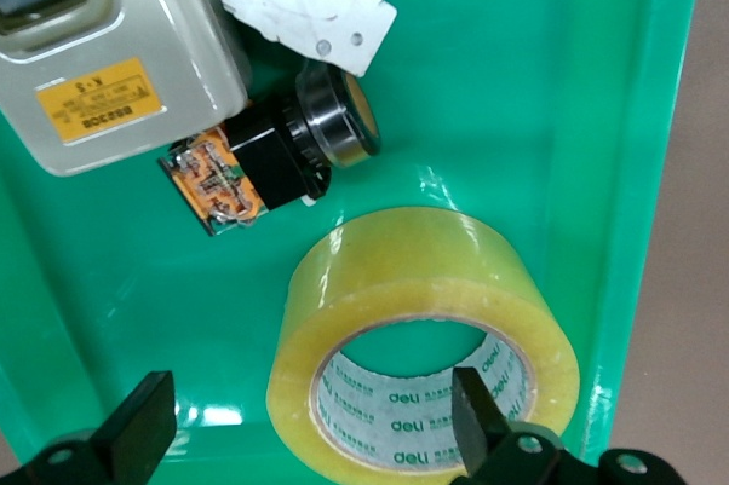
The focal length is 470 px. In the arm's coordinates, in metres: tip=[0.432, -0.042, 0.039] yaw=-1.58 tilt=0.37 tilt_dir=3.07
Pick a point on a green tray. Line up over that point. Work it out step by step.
Green tray: pixel (534, 86)
Going straight down, the gripper lands at: (315, 378)
Error right in the picture ≈ 0.078 m
Error up in the picture ≈ 0.091 m
Picture right, in the arm's axes = (cos(yaw), sin(yaw)) = (cos(-1.58), sin(-1.58)) = (-0.009, -1.000)
Picture up, in the arm's axes = (-sin(yaw), cos(yaw)) = (1.000, -0.009)
Move = error right × picture right + error up × picture up = 0.078 × (-0.009, -1.000) + 0.091 × (1.000, -0.009) = (0.090, -0.079) m
New position = tip + move = (0.432, -0.042) + (0.090, -0.079) = (0.522, -0.121) m
Length of the move = √(0.090² + (-0.079)²) = 0.120 m
Lined up already (within 0.02 m)? 0.120 ≥ 0.02, so no
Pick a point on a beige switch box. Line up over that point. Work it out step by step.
Beige switch box: pixel (76, 39)
Going straight down, the gripper lands at: (315, 378)
Error right in the picture ≈ -0.052 m
Error up in the picture ≈ 0.115 m
Picture right, in the arm's axes = (cos(yaw), sin(yaw)) = (cos(-1.58), sin(-1.58)) = (-0.009, -1.000)
Picture up, in the arm's axes = (-sin(yaw), cos(yaw)) = (1.000, -0.009)
Move = error right × picture right + error up × picture up = -0.052 × (-0.009, -1.000) + 0.115 × (1.000, -0.009) = (0.115, 0.051) m
New position = tip + move = (0.432, -0.042) + (0.115, 0.051) = (0.547, 0.009) m
Length of the move = √(0.115² + 0.051²) = 0.126 m
Lined up already (within 0.02 m)? 0.126 ≥ 0.02, so no
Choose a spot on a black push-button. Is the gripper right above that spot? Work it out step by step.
Black push-button: pixel (288, 148)
Going straight down, the gripper lands at: (315, 378)
Error right in the picture ≈ -0.006 m
Error up in the picture ≈ 0.079 m
Picture right, in the arm's axes = (cos(yaw), sin(yaw)) = (cos(-1.58), sin(-1.58)) = (-0.009, -1.000)
Picture up, in the arm's axes = (-sin(yaw), cos(yaw)) = (1.000, -0.009)
Move = error right × picture right + error up × picture up = -0.006 × (-0.009, -1.000) + 0.079 × (1.000, -0.009) = (0.079, 0.005) m
New position = tip + move = (0.432, -0.042) + (0.079, 0.005) = (0.511, -0.037) m
Length of the move = √(0.079² + 0.005²) = 0.079 m
Lined up (within 0.02 m)? 0.079 ≥ 0.02, so no
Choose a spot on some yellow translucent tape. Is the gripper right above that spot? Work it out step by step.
Yellow translucent tape: pixel (422, 269)
Going straight down, the gripper lands at: (315, 378)
Error right in the picture ≈ 0.036 m
Error up in the picture ≈ 0.040 m
Picture right, in the arm's axes = (cos(yaw), sin(yaw)) = (cos(-1.58), sin(-1.58)) = (-0.009, -1.000)
Picture up, in the arm's axes = (-sin(yaw), cos(yaw)) = (1.000, -0.009)
Move = error right × picture right + error up × picture up = 0.036 × (-0.009, -1.000) + 0.040 × (1.000, -0.009) = (0.040, -0.036) m
New position = tip + move = (0.432, -0.042) + (0.040, -0.036) = (0.472, -0.078) m
Length of the move = √(0.040² + (-0.036)²) = 0.054 m
Lined up (within 0.02 m)? 0.054 ≥ 0.02, so no
